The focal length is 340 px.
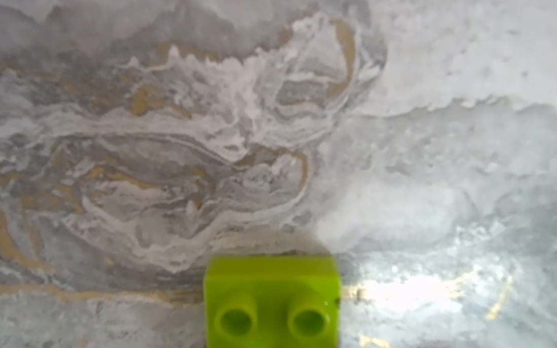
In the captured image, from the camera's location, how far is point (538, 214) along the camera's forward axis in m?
0.09

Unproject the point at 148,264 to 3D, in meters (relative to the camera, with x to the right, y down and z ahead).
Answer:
(-0.033, 0.022, 0.085)

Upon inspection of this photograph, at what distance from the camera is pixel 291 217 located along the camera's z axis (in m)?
0.08

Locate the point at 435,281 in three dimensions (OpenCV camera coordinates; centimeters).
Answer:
(4.1, 2.7, 8.9)

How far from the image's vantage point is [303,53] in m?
0.07

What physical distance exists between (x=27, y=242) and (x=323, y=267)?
74mm

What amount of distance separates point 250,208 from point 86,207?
0.04m

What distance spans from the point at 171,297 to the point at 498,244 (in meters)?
0.09

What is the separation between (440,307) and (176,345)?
72 millimetres

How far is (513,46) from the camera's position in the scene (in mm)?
75

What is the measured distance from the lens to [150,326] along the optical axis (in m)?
0.09

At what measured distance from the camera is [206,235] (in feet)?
0.28

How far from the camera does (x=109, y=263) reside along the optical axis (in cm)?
8.5

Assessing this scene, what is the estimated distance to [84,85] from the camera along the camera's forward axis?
74 millimetres

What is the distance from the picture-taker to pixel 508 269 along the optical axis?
0.09 m

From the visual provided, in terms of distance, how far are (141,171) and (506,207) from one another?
0.09 metres

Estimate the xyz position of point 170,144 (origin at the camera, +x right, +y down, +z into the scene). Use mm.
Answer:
(-25, -6, 78)
